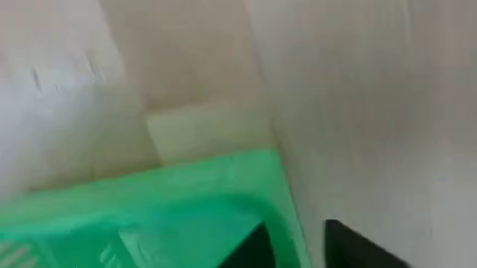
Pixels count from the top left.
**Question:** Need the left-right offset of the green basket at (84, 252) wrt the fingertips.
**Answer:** 9.5 cm to the left

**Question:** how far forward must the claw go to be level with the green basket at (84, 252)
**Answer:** 4.8 cm

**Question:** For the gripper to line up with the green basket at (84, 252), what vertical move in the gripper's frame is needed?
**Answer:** 3.4 cm down

